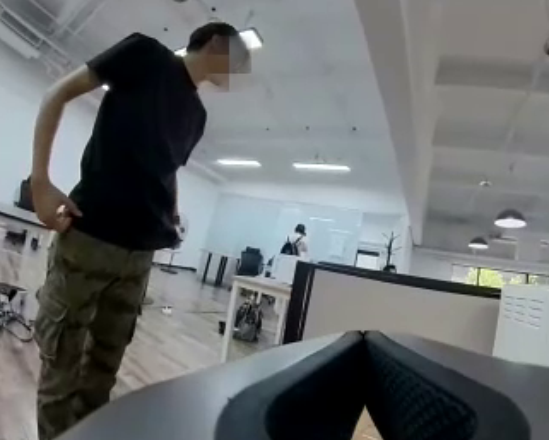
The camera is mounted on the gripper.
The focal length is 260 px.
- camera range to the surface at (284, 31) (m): 2.90
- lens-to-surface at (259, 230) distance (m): 6.01
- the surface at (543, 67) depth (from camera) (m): 1.62
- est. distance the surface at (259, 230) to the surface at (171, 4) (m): 4.48
